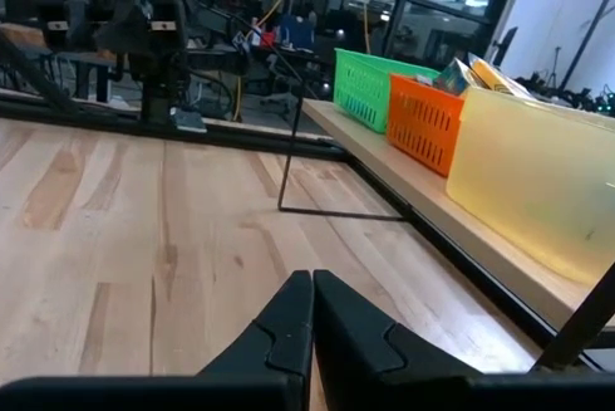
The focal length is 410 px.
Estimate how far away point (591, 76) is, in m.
3.74
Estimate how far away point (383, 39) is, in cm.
376.4
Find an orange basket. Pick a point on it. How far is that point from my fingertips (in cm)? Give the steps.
Where the fingertips would meet: pixel (321, 296), depth ~ 10.9 cm
Orange basket: pixel (424, 108), depth ~ 31.5 cm
Ahead = object depth - fingertip depth = 31.5 - 10.9 = 20.6 cm
Right of the fingertips ~ 10.0 cm
Down from the fingertips ~ -11.0 cm
Distance = sqrt(ahead**2 + right**2 + down**2) = sqrt(20.6**2 + 10.0**2 + (-11.0)**2) = 25.4 cm
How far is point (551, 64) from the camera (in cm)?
386.5
